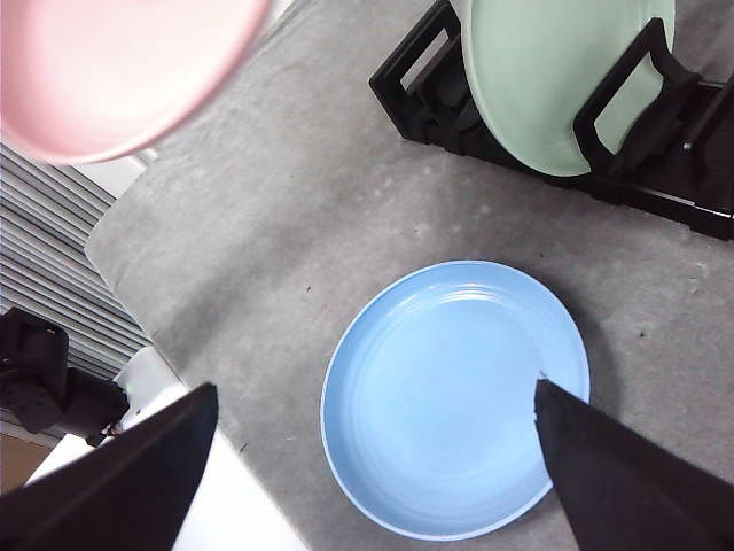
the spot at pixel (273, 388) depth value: 18.5 inches
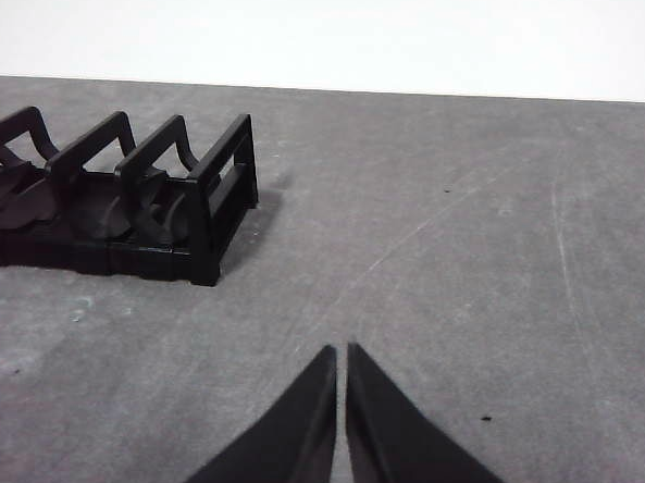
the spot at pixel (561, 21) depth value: 24.3 inches
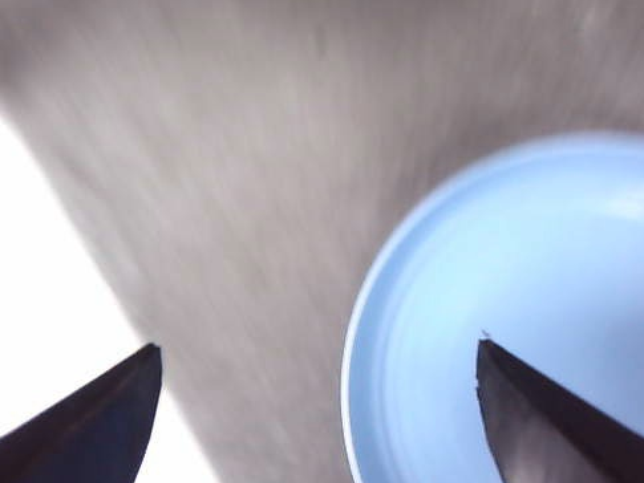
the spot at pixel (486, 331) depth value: 9.8 inches
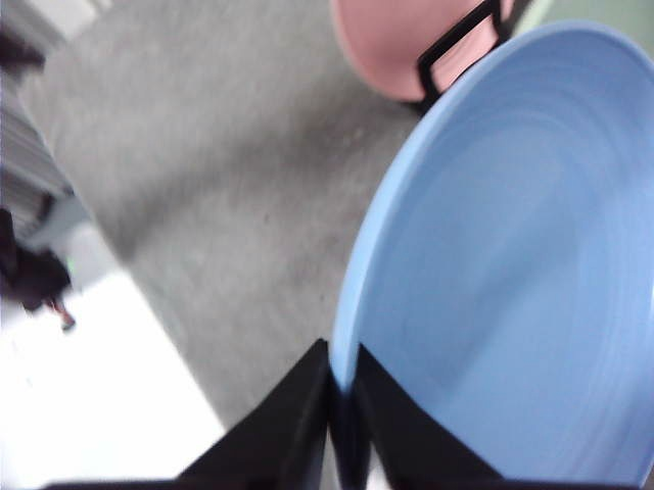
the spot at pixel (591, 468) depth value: 7.0 inches
